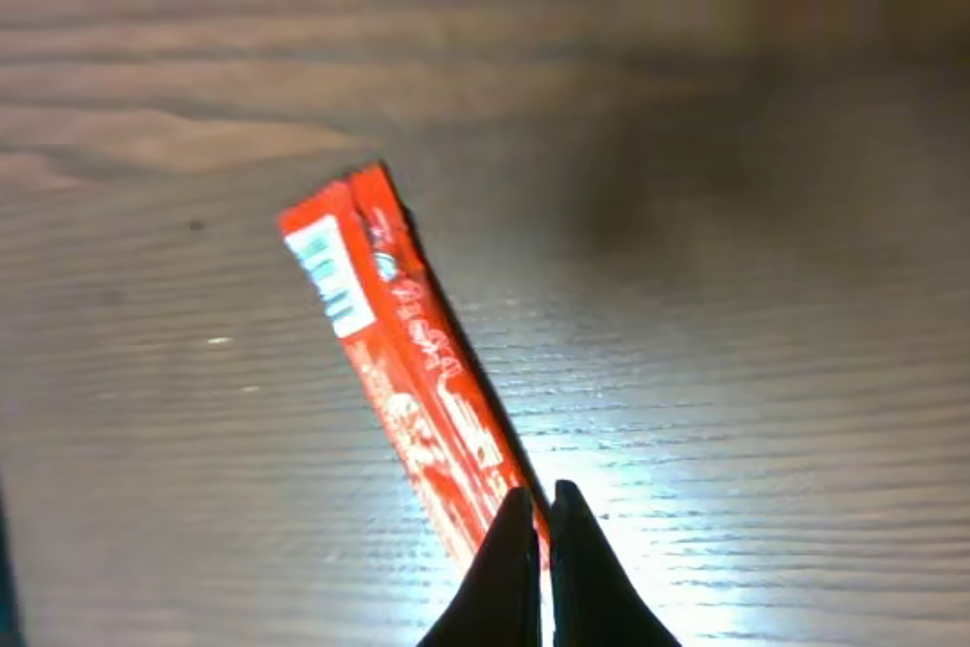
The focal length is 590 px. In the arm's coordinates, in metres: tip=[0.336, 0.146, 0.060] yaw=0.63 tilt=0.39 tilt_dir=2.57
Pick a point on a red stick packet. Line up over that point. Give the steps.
Red stick packet: at (417, 389)
Where the gripper would land: (568, 427)
Error right in the image ≈ -0.042 m
Error up in the image ≈ 0.011 m
Image right, in the arm's axes = (cos(yaw), sin(yaw)) = (cos(0.63), sin(0.63)) = (0.808, 0.589)
Image up, in the arm's axes = (-sin(yaw), cos(yaw)) = (-0.589, 0.808)
Move = error right × image right + error up × image up = -0.042 × (0.808, 0.589) + 0.011 × (-0.589, 0.808) = (-0.040, -0.016) m
New position = tip + move = (0.336, 0.146) + (-0.040, -0.016) = (0.296, 0.130) m
Length of the move = √((-0.040)² + (-0.016)²) = 0.043 m
Lined up before the move (within 0.02 m)? 0.043 ≥ 0.02, so no
